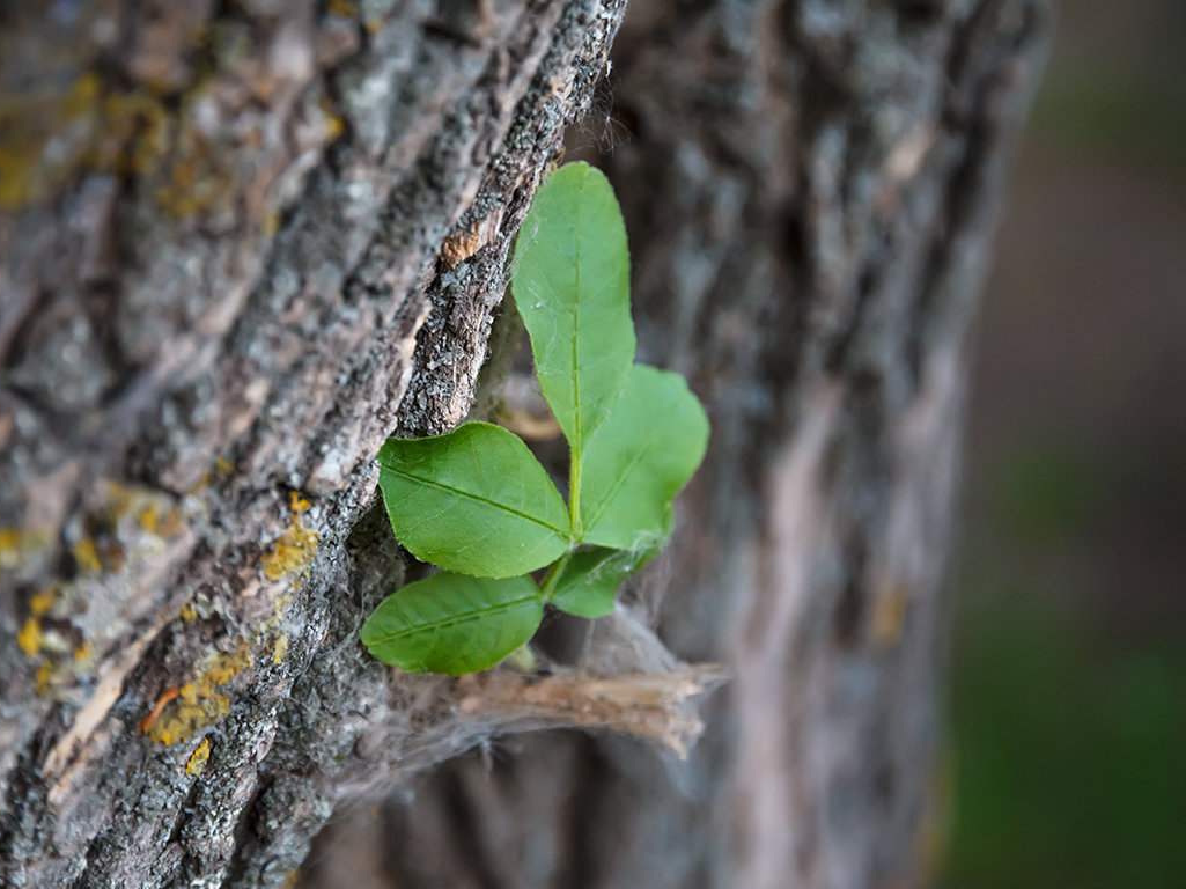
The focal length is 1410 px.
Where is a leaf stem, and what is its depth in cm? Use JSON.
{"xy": [574, 494], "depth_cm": 21.1}
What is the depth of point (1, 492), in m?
0.165
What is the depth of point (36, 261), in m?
0.160
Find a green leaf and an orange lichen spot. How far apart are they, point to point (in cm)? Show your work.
Green leaf: at (575, 296), depth ≈ 20.1 cm
Orange lichen spot: at (199, 698), depth ≈ 19.2 cm
Offset across the image ≈ 7.6 cm
Depth offset = 20.1 - 19.2 = 0.9 cm
Distance = √(offset across the image² + depth offset²) = √(7.6² + 0.9²) = 7.7 cm
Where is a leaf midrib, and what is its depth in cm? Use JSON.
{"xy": [477, 499], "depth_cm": 20.3}
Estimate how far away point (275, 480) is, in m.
0.184
